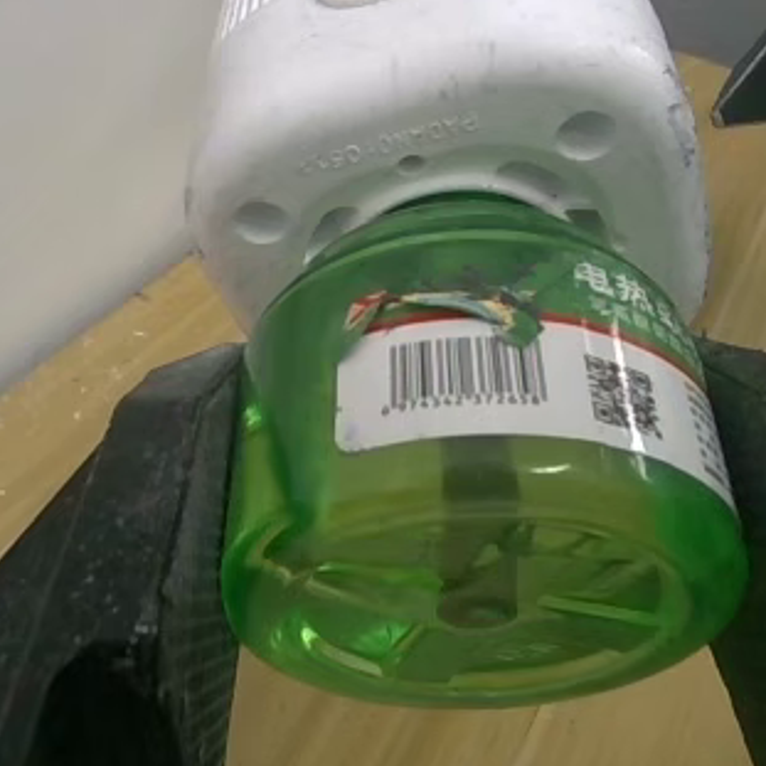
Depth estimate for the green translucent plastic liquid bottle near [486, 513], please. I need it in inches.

approx. 2.5 in

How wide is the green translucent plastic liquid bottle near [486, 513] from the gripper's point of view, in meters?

approx. 0.035 m

